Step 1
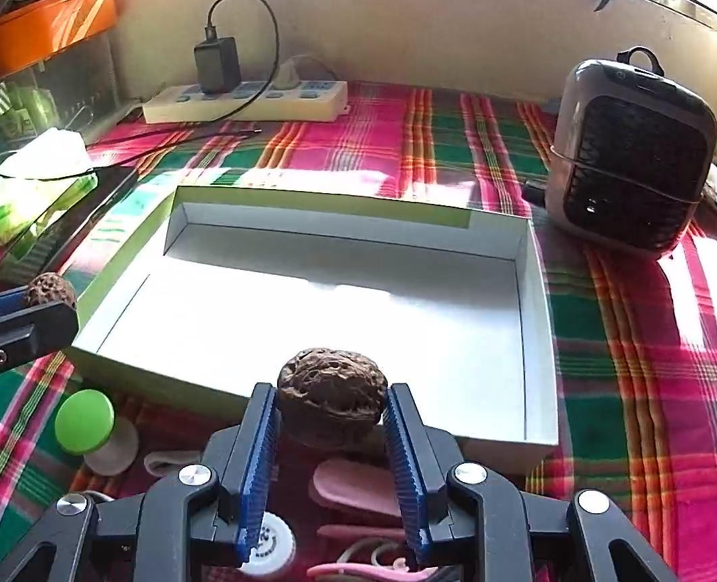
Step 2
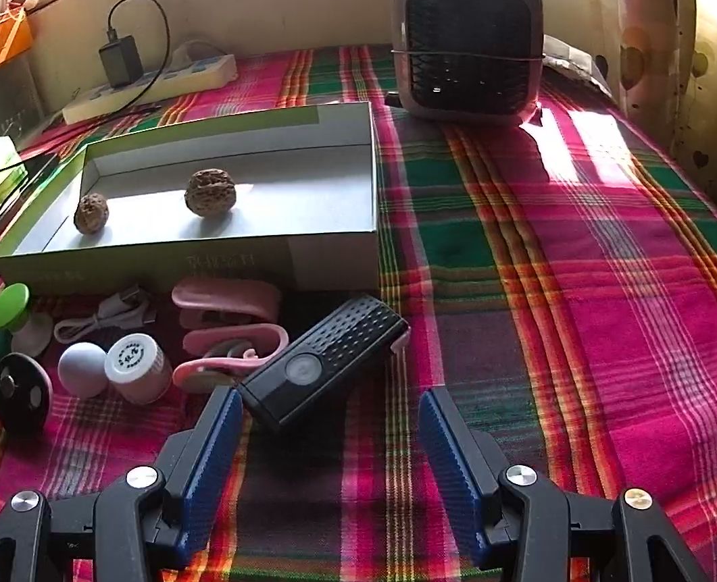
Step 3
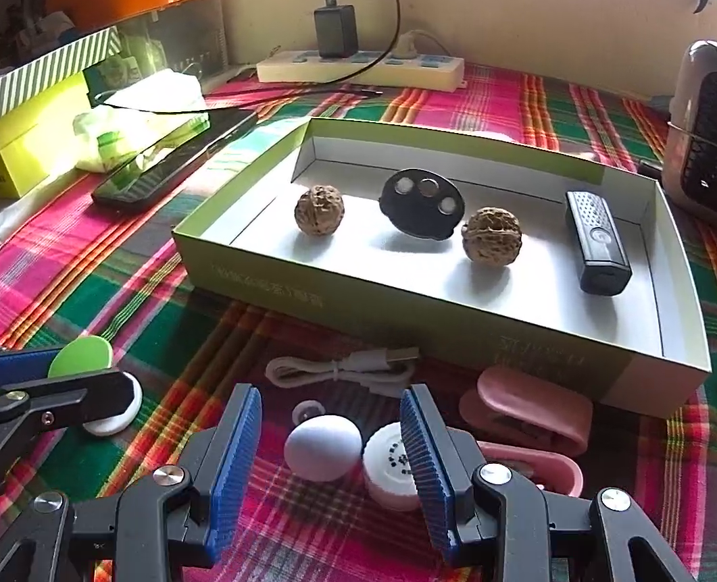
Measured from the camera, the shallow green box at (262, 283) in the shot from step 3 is 17.8 centimetres away.
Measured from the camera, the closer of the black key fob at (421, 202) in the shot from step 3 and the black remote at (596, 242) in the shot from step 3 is the black remote.
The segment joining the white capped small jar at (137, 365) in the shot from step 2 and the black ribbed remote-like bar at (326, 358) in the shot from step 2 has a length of 7.9 centimetres.
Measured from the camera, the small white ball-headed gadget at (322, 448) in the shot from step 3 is 12.4 centimetres away.
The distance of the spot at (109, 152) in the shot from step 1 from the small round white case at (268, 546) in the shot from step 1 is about 45.8 centimetres.
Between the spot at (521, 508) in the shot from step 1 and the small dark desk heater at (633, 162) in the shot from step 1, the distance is 24.5 centimetres.
